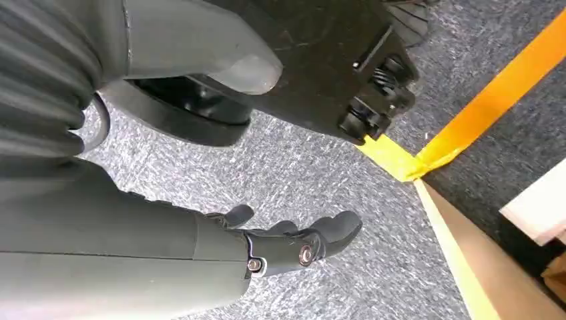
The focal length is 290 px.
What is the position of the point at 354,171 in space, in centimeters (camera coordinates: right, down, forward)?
(11.4, 1.4, 46.5)

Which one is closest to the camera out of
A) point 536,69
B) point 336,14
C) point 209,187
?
point 336,14

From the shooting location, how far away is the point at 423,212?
0.44 m

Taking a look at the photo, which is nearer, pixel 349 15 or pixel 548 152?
pixel 349 15

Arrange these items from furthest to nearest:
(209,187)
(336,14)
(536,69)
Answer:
(209,187), (536,69), (336,14)

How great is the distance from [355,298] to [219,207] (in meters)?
0.29

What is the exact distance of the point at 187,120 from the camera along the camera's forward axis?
0.13m

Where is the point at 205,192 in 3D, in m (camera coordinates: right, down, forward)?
(-0.149, 0.058, 0.551)

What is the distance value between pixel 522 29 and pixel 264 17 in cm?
42.2

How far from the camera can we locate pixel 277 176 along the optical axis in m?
0.51

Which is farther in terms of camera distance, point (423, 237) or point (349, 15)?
point (423, 237)

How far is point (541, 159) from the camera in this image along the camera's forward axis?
0.38 m

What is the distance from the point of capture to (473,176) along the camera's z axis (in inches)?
15.98

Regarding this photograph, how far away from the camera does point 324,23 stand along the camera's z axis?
5.09 inches

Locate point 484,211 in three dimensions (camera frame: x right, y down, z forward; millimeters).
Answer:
(285, 70, 405)

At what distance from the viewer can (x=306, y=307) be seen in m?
0.51

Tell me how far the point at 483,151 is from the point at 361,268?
25.3 cm

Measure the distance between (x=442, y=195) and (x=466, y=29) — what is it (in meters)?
0.23

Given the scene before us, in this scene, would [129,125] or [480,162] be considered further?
[129,125]

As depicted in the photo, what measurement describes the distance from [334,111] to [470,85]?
332 millimetres

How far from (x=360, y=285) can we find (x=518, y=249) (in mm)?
229

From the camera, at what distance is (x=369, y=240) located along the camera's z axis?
1.523 ft

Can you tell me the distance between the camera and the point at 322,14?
0.415ft
